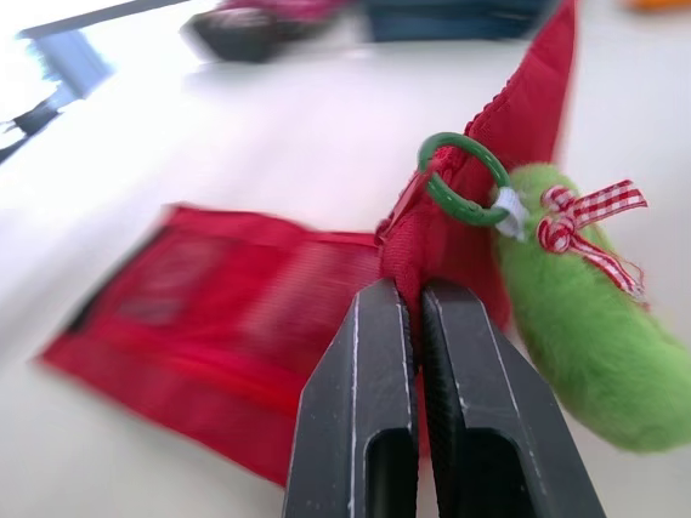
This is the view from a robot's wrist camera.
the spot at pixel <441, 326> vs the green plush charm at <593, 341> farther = The green plush charm at <593, 341>
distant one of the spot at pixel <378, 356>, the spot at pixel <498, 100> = The spot at pixel <498, 100>
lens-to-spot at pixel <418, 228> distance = 9.8cm
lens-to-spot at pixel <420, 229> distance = 9.9cm
